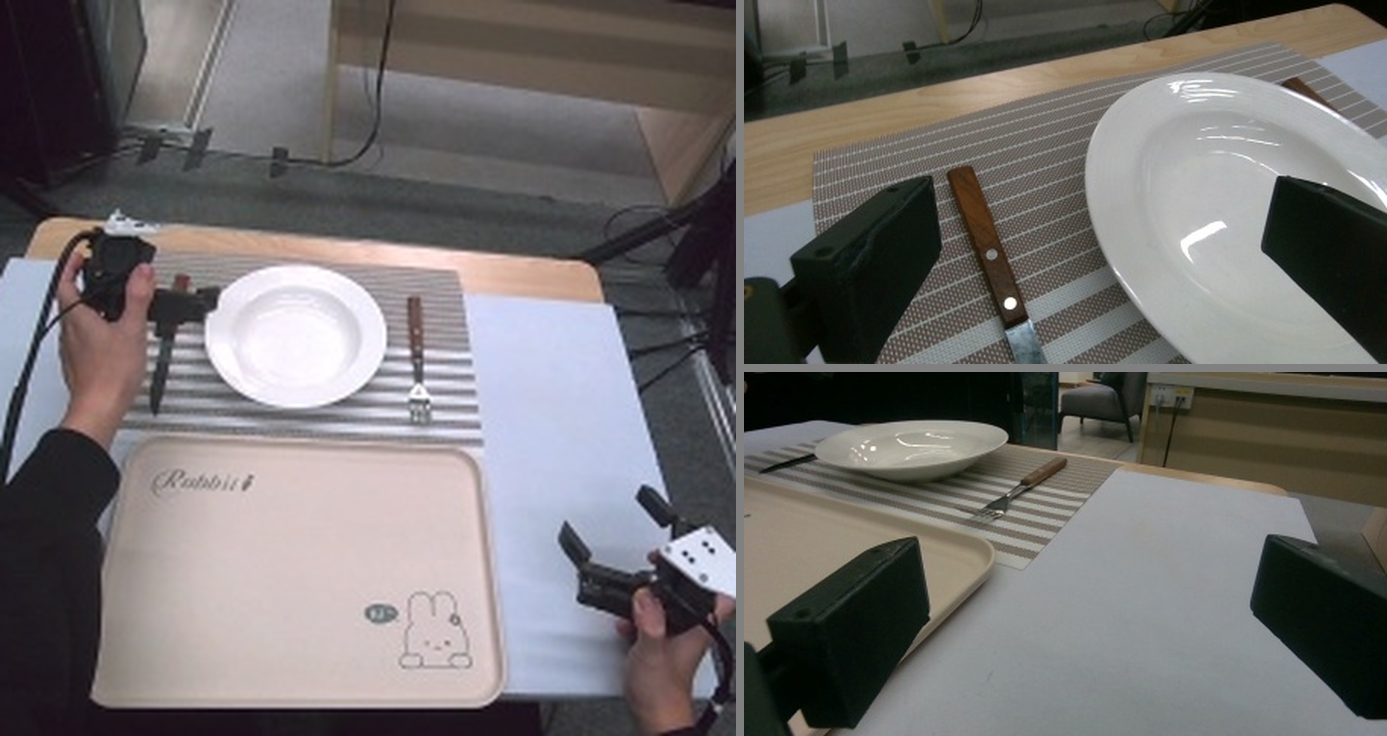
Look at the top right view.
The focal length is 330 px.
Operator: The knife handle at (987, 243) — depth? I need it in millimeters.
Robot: Depth: 177 mm.
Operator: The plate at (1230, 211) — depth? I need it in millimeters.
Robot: Depth: 213 mm.
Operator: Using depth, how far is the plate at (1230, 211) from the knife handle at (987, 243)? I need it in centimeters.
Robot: Estimated: 15.4 cm.
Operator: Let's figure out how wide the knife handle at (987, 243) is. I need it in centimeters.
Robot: Looks like 1.3 cm.
